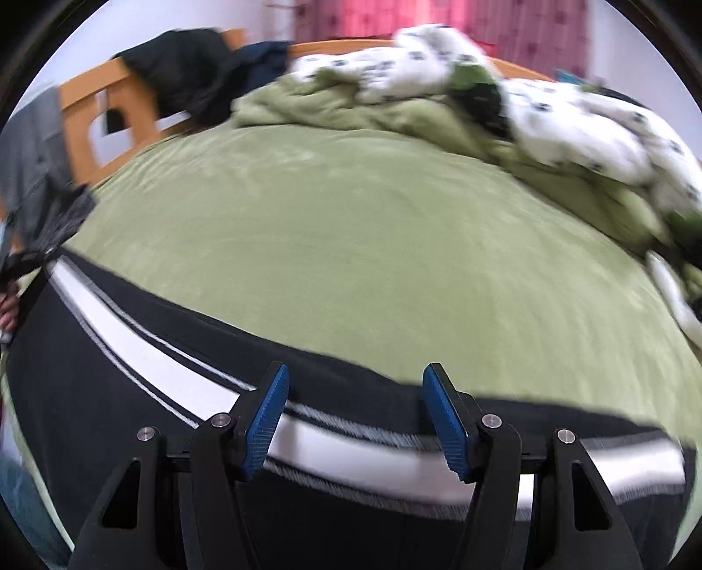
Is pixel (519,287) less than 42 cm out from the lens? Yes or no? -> Yes.
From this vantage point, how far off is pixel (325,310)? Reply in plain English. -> The camera depth at pixel (325,310) is 22.3 cm.
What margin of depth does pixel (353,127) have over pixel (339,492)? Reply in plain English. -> Measured from the camera, pixel (353,127) sits behind pixel (339,492) by 41.7 cm.
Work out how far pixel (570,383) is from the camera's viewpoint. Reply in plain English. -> By my estimate, pixel (570,383) is 17.4 cm from the camera.
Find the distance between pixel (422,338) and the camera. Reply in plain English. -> In camera coordinates, pixel (422,338) has a depth of 20.7 cm.
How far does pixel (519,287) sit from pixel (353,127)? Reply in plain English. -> Pixel (519,287) lies at a distance from pixel (353,127) of about 50.7 cm.
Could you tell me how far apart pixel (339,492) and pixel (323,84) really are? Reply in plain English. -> The 3D distance between pixel (339,492) and pixel (323,84) comes to 72.2 cm.
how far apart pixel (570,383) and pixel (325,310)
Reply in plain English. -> In the real scene, pixel (570,383) and pixel (325,310) are separated by 22.8 cm, point to point.
